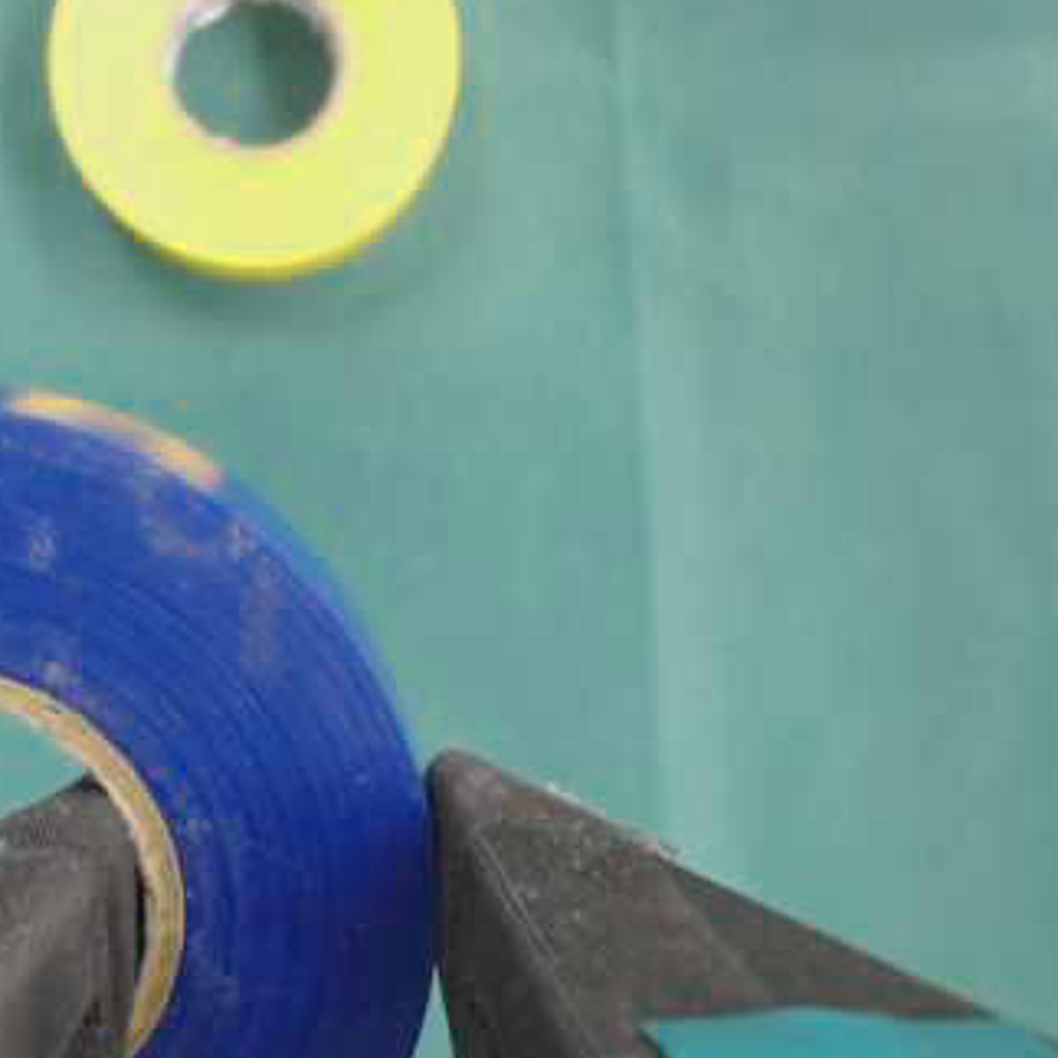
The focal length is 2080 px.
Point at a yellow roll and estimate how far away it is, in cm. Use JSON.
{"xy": [250, 211], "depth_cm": 38.5}
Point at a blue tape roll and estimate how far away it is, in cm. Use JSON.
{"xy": [34, 538], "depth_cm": 14.4}
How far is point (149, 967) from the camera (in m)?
0.153
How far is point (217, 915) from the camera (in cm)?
15.2
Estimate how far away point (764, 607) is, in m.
0.408
